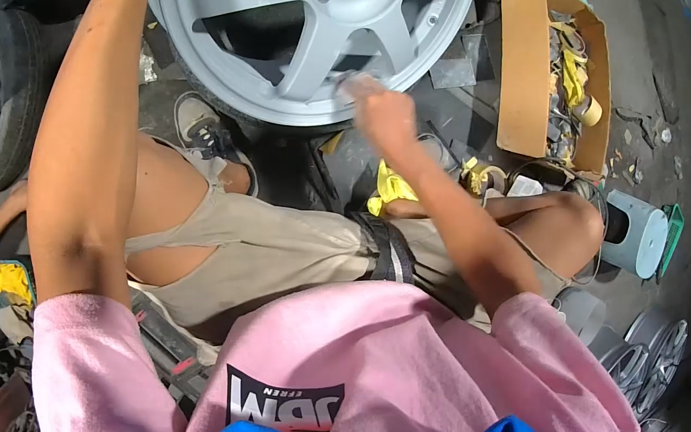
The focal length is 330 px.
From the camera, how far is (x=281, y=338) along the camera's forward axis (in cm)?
27.2

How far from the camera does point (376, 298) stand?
37.4 cm

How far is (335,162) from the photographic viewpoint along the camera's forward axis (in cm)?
70.9

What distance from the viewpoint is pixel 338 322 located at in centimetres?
32.8

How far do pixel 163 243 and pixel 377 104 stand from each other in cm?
31.4

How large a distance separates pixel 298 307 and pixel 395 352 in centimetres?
10.1

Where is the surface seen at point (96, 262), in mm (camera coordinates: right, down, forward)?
(-155, 27, 164)

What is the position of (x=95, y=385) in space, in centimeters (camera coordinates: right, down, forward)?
(-12.9, 8.9, 12.0)

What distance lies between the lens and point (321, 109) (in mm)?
478

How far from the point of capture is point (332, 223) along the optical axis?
47.3cm

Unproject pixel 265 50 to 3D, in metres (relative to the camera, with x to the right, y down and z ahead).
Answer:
(-0.158, -0.351, 0.626)

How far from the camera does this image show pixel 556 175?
0.92 metres

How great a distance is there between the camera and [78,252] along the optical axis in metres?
0.16

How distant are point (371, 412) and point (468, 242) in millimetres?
254

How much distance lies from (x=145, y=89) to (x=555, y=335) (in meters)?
0.85

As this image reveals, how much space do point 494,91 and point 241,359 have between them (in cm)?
82.1

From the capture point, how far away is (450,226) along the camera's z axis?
0.40m

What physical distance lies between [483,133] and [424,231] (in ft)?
1.38
